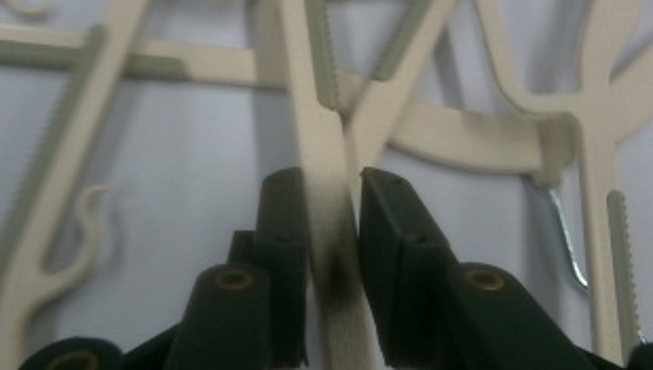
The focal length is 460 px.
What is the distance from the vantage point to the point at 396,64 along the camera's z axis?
14.2 cm

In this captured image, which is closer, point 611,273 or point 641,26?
point 611,273

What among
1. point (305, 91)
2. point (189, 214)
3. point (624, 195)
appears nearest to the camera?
point (305, 91)

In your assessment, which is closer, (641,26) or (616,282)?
(616,282)

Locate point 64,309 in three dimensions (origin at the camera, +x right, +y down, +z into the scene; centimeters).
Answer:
(-6.7, 3.2, 11.3)

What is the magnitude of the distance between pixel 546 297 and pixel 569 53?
0.268 feet

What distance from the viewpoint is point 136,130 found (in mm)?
127

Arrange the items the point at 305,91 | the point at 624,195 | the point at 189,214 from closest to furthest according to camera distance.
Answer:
1. the point at 305,91
2. the point at 189,214
3. the point at 624,195

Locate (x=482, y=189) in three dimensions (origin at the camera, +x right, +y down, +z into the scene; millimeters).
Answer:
(47, 1, 142)

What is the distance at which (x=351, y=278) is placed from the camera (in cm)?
9.5

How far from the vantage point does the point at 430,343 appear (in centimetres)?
7.7

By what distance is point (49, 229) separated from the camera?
0.382 ft

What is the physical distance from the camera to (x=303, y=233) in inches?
3.00

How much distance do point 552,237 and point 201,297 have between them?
11.6 centimetres

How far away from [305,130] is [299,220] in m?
0.028

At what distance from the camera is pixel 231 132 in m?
0.132

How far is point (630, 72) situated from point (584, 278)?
73 millimetres

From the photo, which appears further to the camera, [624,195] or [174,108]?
[624,195]

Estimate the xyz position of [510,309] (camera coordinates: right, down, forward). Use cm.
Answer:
(2.5, 1.7, 6.5)

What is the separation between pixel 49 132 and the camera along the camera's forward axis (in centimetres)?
12.2

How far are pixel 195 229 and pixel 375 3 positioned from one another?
92 millimetres

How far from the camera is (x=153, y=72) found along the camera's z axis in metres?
0.130

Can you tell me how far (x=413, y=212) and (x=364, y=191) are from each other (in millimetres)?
15
